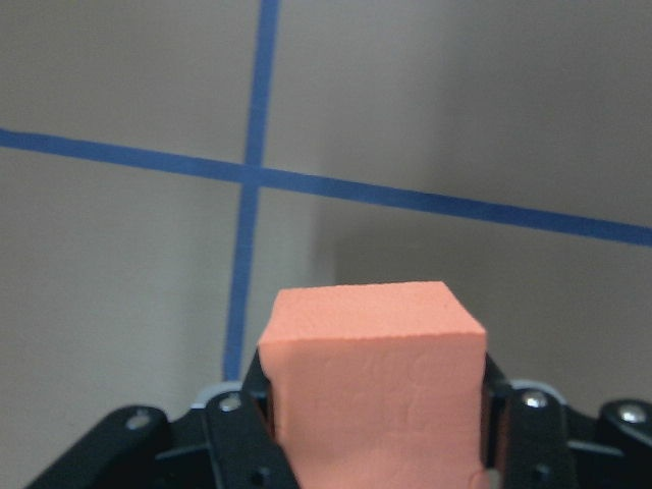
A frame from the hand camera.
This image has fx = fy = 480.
[request] Estimate how far from the lens the point at (x=56, y=455) is. [cm]
[reply] 26.1 cm
[request] Range to the point at (x=200, y=457) in cm?
[reply] 8.3 cm
[request] Between the point at (x=559, y=448) and the point at (x=626, y=144), how far is it in cm?
[reply] 20.4 cm
